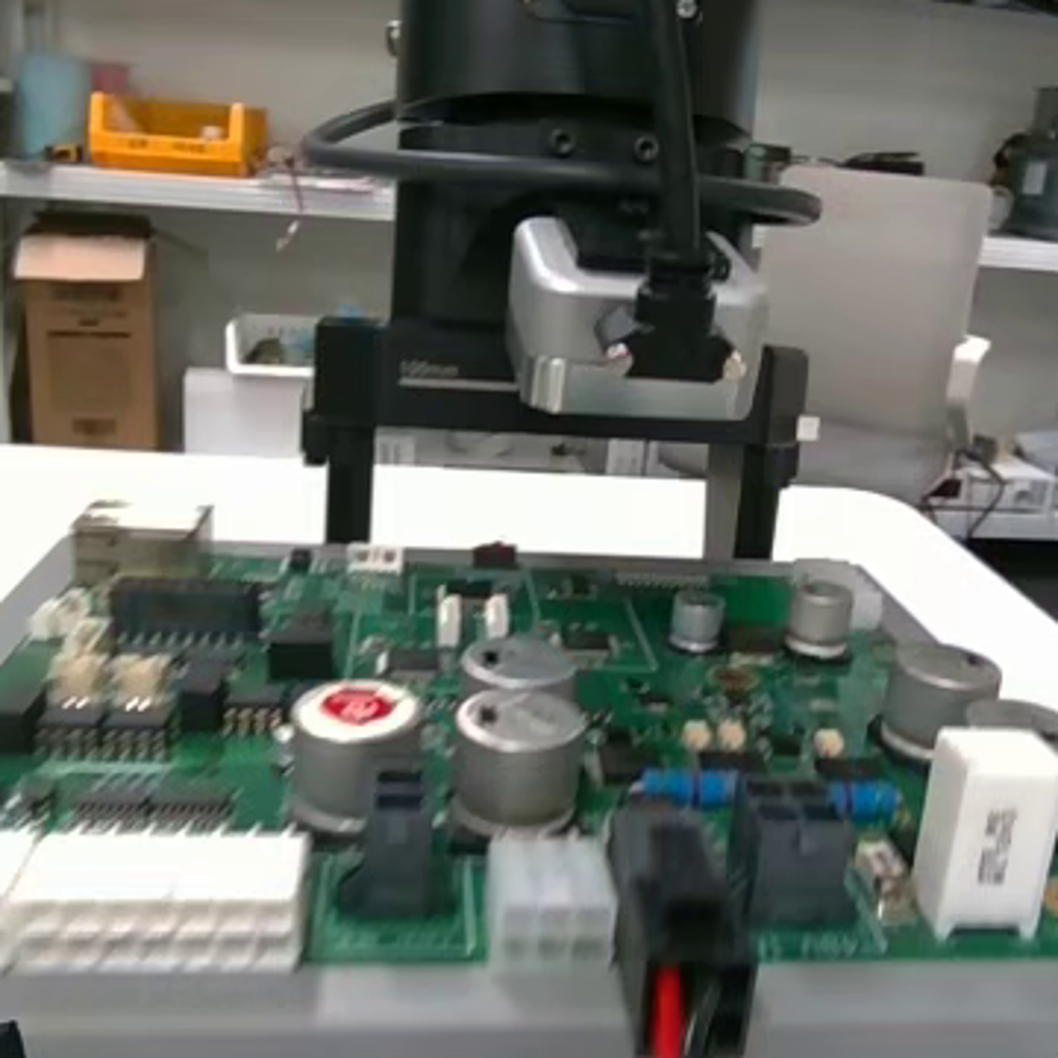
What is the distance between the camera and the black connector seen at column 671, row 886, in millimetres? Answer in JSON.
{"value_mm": 138}

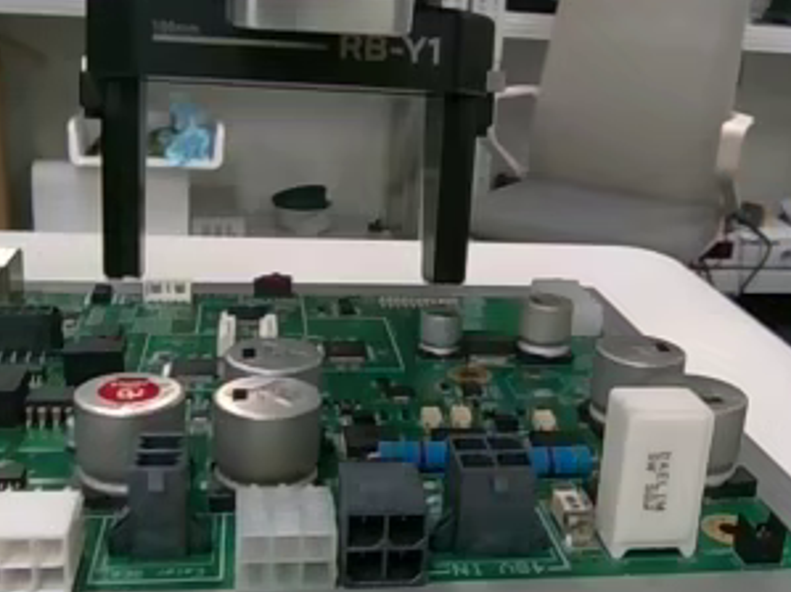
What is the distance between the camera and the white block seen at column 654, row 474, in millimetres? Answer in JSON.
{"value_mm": 162}

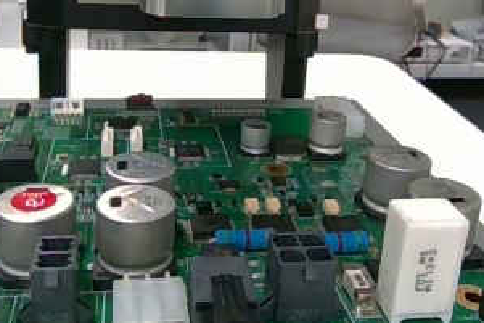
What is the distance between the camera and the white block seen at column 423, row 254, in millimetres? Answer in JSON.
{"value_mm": 132}

